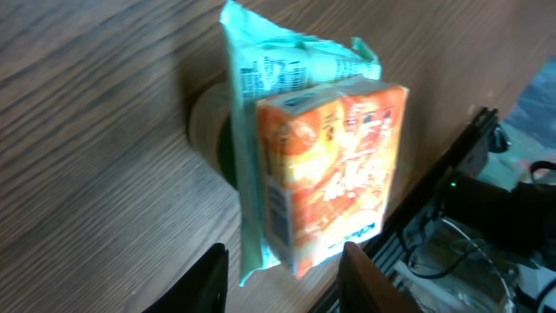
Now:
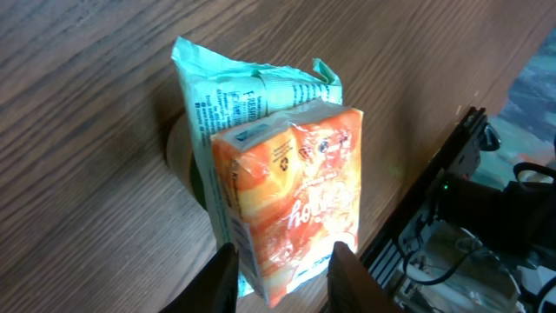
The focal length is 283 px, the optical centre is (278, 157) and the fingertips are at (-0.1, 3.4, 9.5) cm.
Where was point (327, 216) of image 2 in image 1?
[360, 192]
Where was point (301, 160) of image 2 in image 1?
[344, 132]
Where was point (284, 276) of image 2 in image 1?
[314, 248]
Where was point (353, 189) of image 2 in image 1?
[386, 168]
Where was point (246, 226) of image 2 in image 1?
[287, 193]
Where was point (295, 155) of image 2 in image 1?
[341, 126]
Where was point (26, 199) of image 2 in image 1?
[50, 161]
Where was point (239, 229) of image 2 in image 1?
[276, 197]
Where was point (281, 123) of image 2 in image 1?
[330, 93]
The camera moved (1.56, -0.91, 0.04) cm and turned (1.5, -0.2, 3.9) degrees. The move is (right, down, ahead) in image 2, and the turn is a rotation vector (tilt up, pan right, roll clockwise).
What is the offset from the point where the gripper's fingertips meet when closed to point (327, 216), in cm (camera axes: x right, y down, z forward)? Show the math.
Same point in image 1: (360, 192)
Lens distortion: small
Corrected for the turn = (360, 192) rotated by (-1.5, 0.2, -3.9) degrees = (364, 194)
Shift in x = 364 - 327 = 37 px
Pixels from centre = 364 - 278 = 86 px
Depth = (focal length * move right - pixels from centre * move ahead) / shift = (283 * 1.56 - 86 * 0.04) / 37 = (441.48 - 3.44) / 37 = 438.04 / 37 = 11.8 cm
Right of the camera = (x - centre x) * depth / focal length = (327 - 278) * 11.8 / 283 = 2.0 cm
Down from the camera = (y - centre y) * depth / focal length = (216 - 157) * 11.8 / 283 = 2.5 cm
Offset = (right, down, depth) - fingertips = (2.0, 2.5, 11.8) - (-0.1, 3.4, 9.5) = (2.1, -0.9, 2.3) cm
Between the fingers? no
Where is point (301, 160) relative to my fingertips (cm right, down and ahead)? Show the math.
Same point in image 1: (344, 132)
Lens distortion: small
Corrected for the turn = (344, 132) rotated by (-1.5, 0.2, -3.9) degrees = (343, 135)
Shift in x = 343 - 301 = 42 px
Pixels from centre = 343 - 278 = 65 px
Depth = (focal length * move right - pixels from centre * move ahead) / shift = (283 * 1.56 - 65 * 0.04) / 42 = (441.48 - 2.6) / 42 = 438.88 / 42 = 10.4 cm
Right of the camera = (x - centre x) * depth / focal length = (301 - 278) * 10.4 / 283 = 0.8 cm
Down from the camera = (y - centre y) * depth / focal length = (160 - 157) * 10.4 / 283 = 0.1 cm
Offset = (right, down, depth) - fingertips = (0.8, 0.1, 10.4) - (-0.1, 3.4, 9.5) = (0.9, -3.3, 0.9) cm
Between the fingers? no
